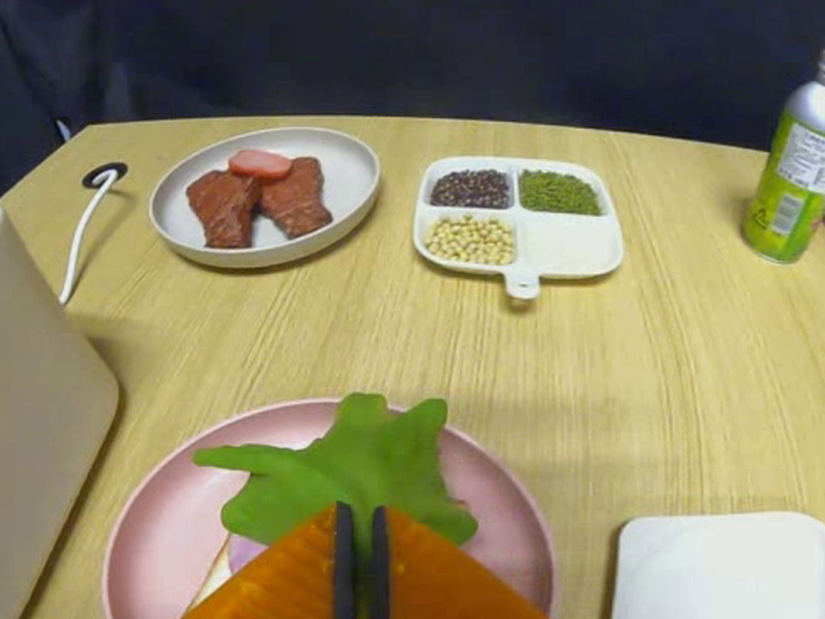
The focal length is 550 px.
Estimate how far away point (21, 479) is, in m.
0.212
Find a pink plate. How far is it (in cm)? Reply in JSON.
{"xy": [166, 538], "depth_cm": 22.9}
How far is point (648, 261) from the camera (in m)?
0.385
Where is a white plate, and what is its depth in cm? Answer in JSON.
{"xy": [345, 158], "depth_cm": 50.4}
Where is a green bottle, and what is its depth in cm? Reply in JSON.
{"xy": [819, 124], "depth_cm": 28.0}
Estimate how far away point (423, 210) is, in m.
0.428
